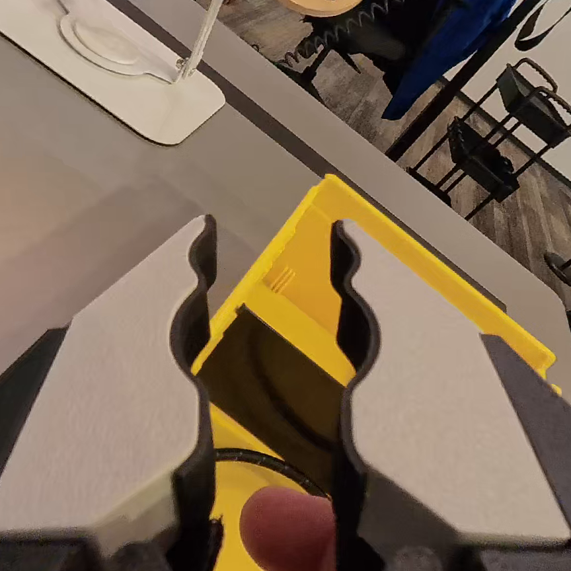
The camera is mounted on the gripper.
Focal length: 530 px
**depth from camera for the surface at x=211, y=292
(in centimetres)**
The surface at x=211, y=292 sits about 37.9 centimetres away.

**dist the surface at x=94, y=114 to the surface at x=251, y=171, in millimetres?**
152 millimetres or so.

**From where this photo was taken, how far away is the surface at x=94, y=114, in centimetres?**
43.1 centimetres or so.

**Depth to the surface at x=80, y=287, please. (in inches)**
Roughly 12.5 inches from the viewpoint.

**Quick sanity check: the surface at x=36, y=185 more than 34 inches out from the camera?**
No.

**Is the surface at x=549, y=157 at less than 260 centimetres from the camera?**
No.

